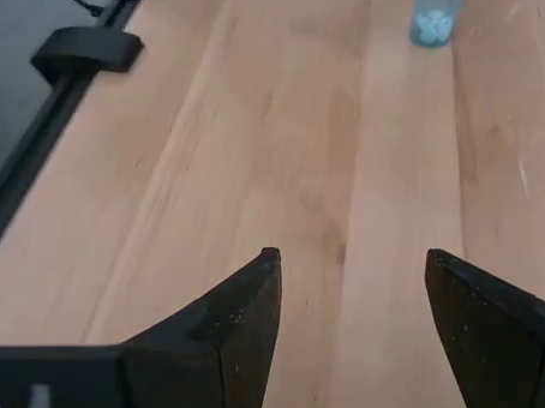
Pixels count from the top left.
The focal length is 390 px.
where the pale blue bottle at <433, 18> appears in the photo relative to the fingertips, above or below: Above.
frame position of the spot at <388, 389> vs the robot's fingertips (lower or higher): Lower.
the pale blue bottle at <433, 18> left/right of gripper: Right.
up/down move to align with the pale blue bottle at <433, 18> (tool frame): Up by 70 mm.
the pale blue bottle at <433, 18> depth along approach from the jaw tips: 122 mm.
